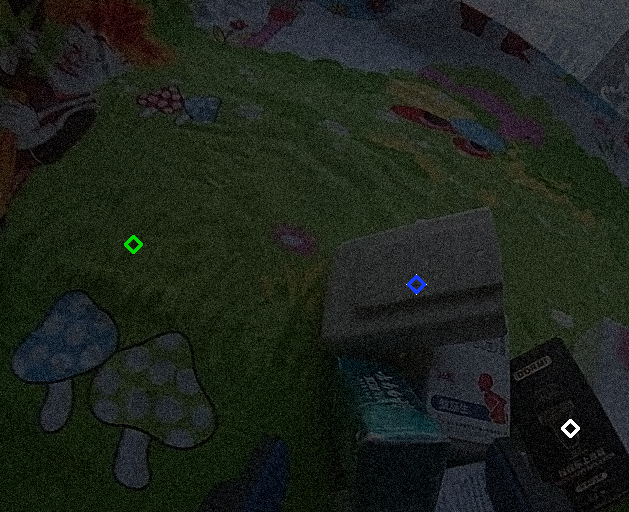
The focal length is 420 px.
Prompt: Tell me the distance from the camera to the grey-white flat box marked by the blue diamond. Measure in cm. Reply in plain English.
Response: I'd say 16.8 cm.

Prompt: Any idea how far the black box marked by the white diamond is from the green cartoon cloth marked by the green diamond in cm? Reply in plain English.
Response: 22.4 cm or so.

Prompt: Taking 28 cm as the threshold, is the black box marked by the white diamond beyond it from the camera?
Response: No.

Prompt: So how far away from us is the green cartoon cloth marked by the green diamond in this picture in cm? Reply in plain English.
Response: 20.4 cm from the camera.

